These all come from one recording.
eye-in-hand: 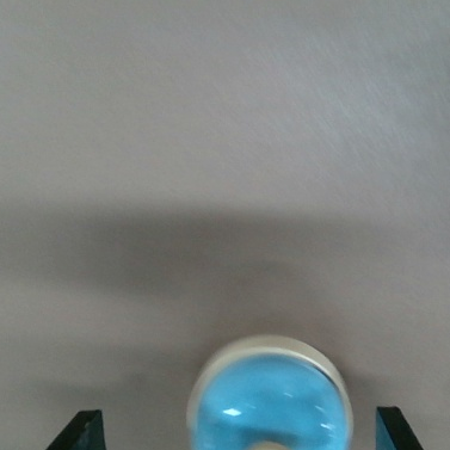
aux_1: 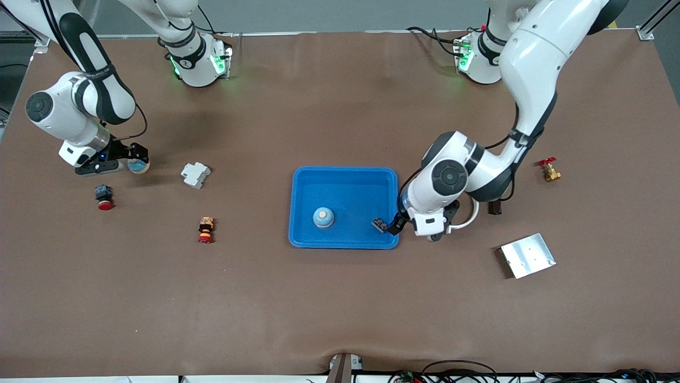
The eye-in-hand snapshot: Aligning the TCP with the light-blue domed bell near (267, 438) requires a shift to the right.
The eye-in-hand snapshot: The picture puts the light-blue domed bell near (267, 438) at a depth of 6.2 inches.
